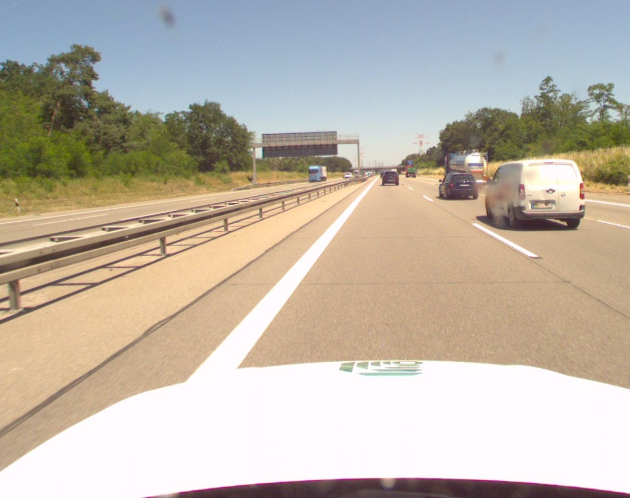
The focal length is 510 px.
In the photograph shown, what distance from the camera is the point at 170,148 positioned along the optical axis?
80.2m

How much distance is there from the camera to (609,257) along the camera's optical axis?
8507 mm

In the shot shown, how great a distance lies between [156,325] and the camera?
5.63m

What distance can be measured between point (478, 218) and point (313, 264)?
8.96 m

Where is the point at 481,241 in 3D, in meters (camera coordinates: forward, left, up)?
(10.91, -3.66, 0.16)

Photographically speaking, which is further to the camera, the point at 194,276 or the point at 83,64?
the point at 83,64

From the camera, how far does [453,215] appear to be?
1764 centimetres

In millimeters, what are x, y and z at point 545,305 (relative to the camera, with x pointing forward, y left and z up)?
(5788, -2679, -641)

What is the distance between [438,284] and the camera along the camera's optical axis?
6886 mm

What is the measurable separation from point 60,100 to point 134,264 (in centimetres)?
5754

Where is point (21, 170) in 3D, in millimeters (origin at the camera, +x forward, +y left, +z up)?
(44358, 23547, 6544)

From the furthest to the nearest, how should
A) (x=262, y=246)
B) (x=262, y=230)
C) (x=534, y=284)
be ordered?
1. (x=262, y=230)
2. (x=262, y=246)
3. (x=534, y=284)

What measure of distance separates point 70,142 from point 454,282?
1998 inches

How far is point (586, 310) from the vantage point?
545 cm

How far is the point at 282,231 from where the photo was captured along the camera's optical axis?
14.0 meters

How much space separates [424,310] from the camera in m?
5.71

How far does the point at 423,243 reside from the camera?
1076 centimetres

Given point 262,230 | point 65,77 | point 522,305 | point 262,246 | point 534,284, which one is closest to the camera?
point 522,305

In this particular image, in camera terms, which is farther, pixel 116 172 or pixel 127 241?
pixel 116 172

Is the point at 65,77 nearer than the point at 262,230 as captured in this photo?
No

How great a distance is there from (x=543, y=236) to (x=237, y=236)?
24.1 ft

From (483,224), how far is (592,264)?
652 cm

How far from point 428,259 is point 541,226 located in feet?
15.3
